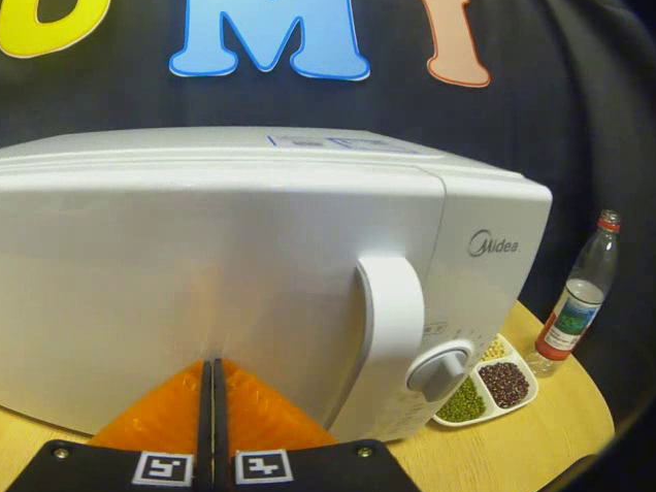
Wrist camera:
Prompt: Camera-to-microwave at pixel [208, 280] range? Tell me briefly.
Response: Looks like 0.11 m.

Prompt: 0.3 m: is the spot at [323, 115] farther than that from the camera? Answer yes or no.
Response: Yes

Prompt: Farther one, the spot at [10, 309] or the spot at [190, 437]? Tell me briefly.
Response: I think the spot at [10, 309].

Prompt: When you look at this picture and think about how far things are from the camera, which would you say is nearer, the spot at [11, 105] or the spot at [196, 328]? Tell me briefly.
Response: The spot at [196, 328] is closest.

